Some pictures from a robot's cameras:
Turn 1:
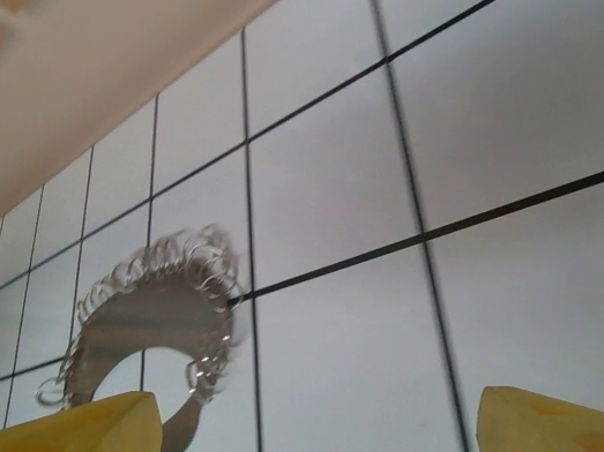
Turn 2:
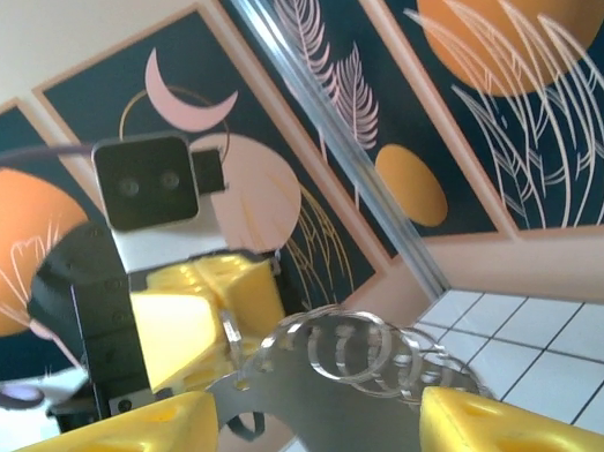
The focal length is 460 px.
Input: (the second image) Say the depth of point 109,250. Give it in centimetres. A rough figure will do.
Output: 28 cm
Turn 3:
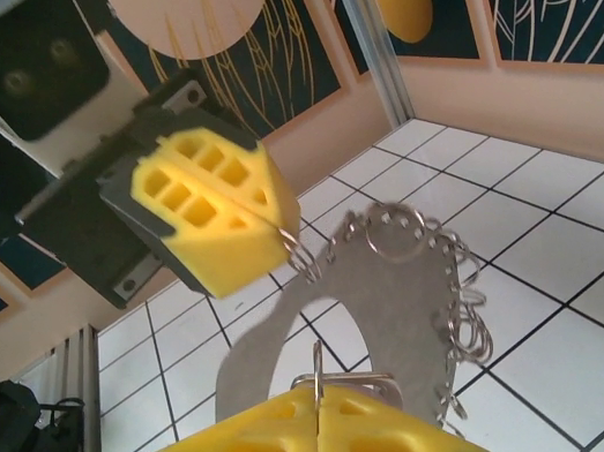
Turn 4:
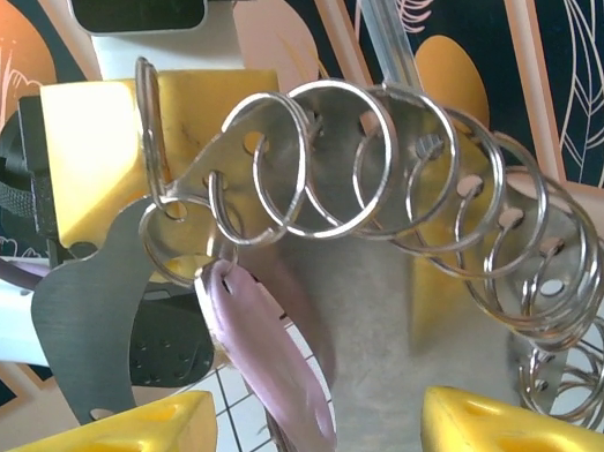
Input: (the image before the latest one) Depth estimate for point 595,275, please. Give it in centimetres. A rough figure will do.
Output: 43 cm
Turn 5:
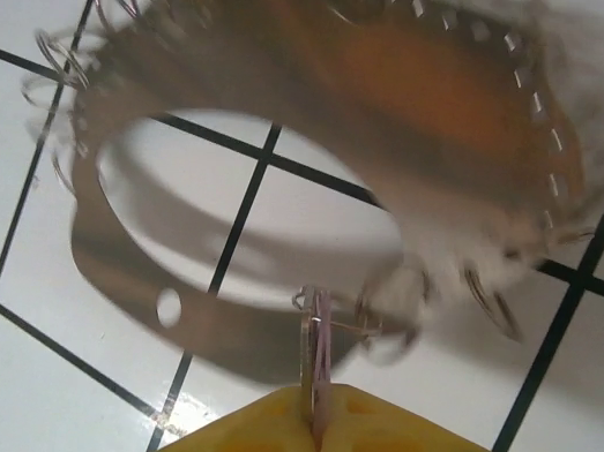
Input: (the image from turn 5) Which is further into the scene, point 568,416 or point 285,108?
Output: Point 285,108
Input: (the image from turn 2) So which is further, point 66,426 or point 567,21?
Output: Point 567,21
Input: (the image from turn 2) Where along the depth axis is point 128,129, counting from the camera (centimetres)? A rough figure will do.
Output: 79 cm
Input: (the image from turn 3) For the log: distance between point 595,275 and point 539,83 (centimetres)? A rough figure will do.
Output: 29 cm
